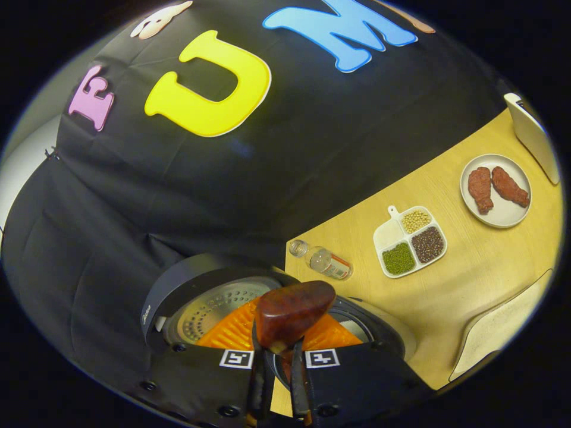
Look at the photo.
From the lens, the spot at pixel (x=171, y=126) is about 40.5 cm away.
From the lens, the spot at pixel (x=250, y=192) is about 57.5 cm away.
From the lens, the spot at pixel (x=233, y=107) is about 37.7 cm away.
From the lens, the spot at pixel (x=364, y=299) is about 37.9 cm away.
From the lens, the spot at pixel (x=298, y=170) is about 52.5 cm away.
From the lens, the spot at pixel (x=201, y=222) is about 64.5 cm away.
